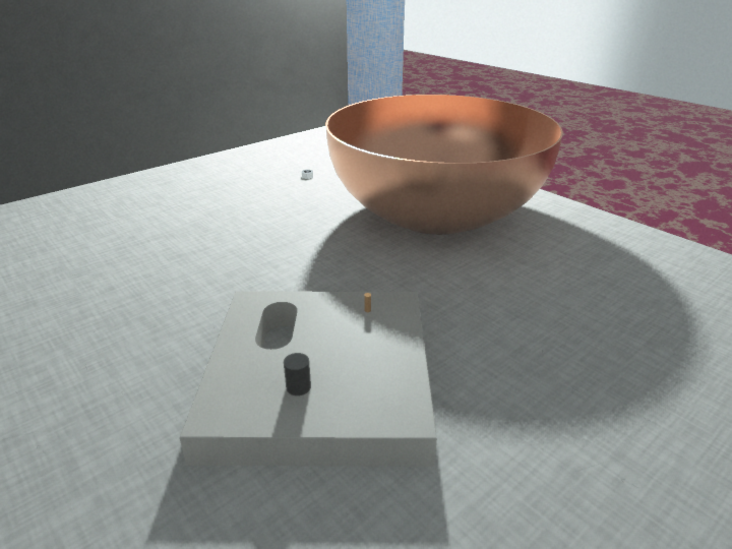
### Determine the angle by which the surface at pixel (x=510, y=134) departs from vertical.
16 degrees

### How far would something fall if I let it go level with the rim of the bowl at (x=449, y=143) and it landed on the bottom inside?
112 millimetres

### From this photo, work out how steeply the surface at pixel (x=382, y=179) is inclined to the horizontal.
82 degrees

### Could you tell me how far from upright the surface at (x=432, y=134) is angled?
26 degrees

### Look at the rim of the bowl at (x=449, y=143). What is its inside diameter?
255 millimetres

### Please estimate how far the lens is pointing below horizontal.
32 degrees

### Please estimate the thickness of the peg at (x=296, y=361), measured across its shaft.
17 millimetres

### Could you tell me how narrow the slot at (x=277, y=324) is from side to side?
29 millimetres

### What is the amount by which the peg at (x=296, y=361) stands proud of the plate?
23 millimetres

